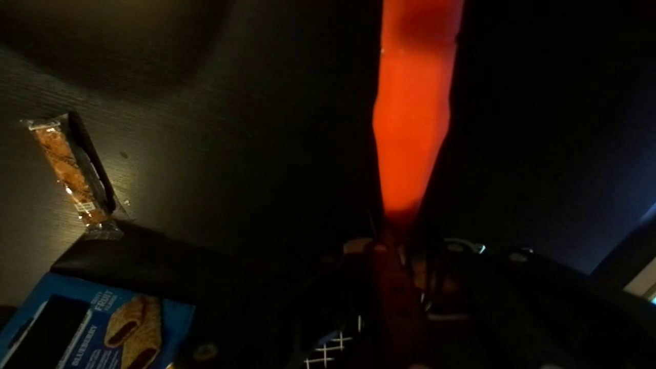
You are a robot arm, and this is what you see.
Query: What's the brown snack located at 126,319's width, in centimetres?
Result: The breadth of the brown snack located at 126,319 is about 3.8 cm.
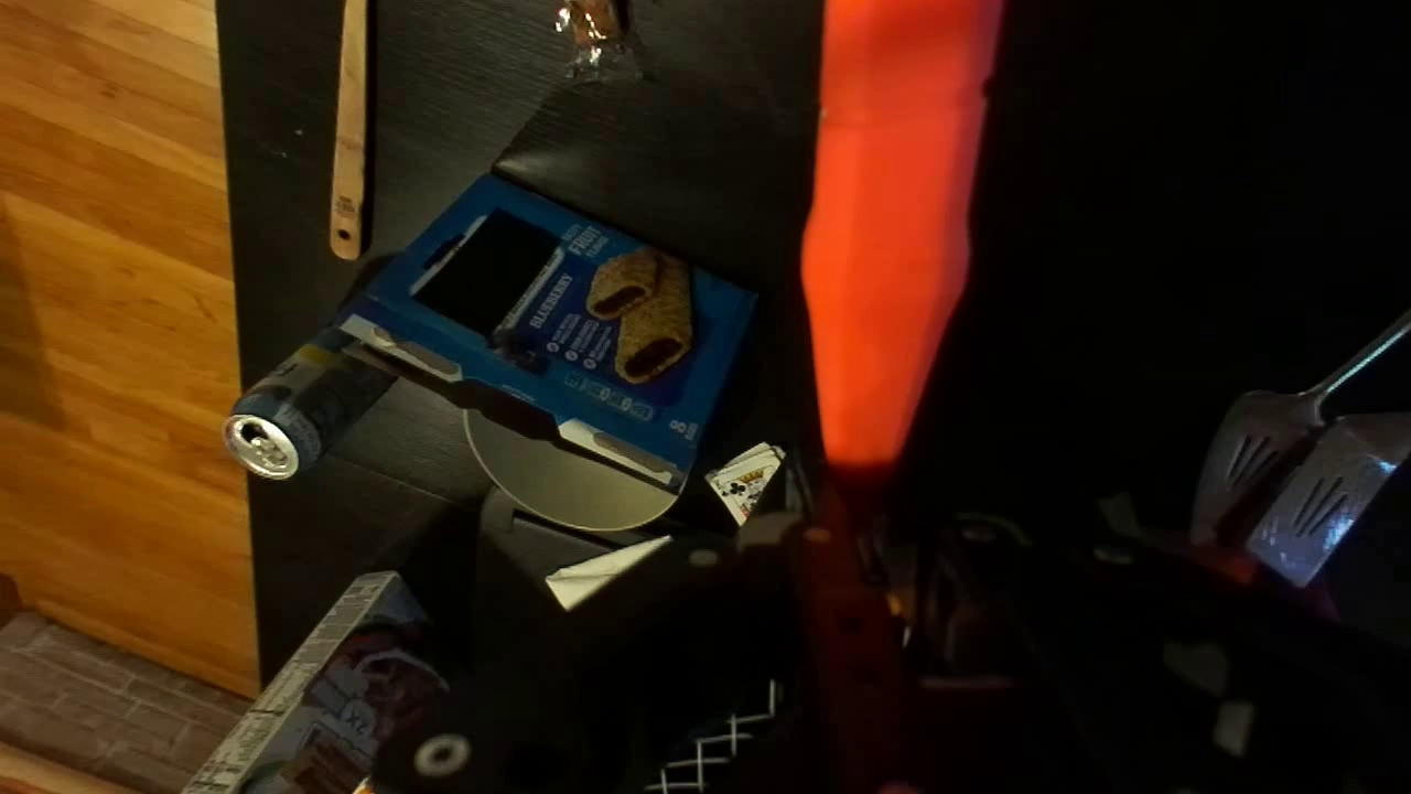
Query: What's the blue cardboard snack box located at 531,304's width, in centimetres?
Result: The breadth of the blue cardboard snack box located at 531,304 is about 19.9 cm.
